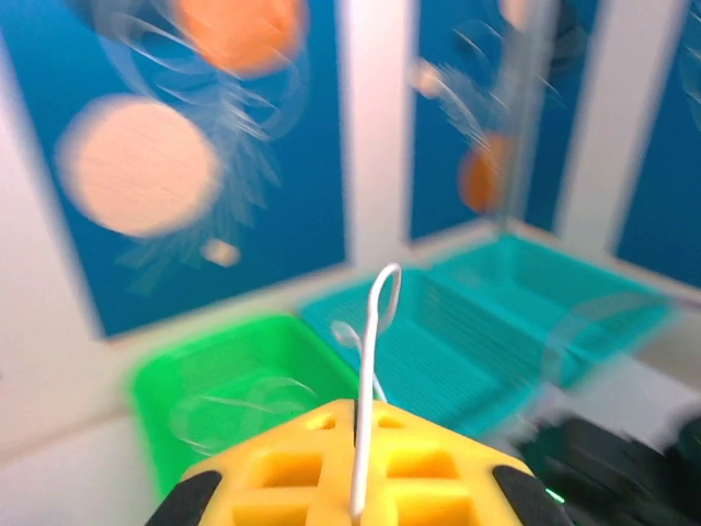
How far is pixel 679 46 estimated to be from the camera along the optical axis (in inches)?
24.80

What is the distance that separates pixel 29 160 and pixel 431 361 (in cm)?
62.9

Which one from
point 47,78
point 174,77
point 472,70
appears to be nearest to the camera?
point 47,78

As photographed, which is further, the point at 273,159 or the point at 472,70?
the point at 472,70

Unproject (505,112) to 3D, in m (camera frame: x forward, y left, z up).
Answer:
(0.859, -0.309, 0.301)

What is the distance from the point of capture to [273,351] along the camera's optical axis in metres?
0.711

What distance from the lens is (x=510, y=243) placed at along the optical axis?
930 mm

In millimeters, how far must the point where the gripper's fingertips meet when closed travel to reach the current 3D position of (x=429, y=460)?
24

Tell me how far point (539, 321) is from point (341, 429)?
84.4 centimetres

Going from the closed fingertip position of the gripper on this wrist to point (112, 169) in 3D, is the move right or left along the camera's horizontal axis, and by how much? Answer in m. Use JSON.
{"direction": "left", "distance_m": 0.297}

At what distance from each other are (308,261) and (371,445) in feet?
2.212

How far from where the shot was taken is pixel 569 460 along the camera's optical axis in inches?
11.57

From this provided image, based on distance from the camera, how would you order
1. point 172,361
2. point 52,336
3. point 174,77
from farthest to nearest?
point 172,361 > point 52,336 > point 174,77

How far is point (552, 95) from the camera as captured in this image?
0.813 meters

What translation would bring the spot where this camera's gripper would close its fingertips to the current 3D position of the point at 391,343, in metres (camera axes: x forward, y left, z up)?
(0.687, -0.072, -0.112)

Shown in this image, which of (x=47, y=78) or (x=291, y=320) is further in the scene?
(x=291, y=320)

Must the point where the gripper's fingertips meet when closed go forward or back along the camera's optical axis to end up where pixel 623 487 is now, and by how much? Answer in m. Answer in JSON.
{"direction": "forward", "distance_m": 0.192}

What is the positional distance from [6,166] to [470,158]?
2.412ft

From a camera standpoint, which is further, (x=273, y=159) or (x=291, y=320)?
(x=291, y=320)

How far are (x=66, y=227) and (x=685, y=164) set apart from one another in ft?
2.908

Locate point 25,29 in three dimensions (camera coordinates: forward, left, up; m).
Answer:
(0.441, 0.336, 0.241)

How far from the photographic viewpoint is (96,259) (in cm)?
55.9

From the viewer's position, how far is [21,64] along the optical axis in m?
0.449

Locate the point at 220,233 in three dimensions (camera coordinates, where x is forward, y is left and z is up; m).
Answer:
(0.637, 0.193, 0.042)

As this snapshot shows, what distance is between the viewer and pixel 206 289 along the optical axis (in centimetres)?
65.8

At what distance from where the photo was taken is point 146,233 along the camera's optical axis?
0.581m

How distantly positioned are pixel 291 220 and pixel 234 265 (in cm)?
11.4
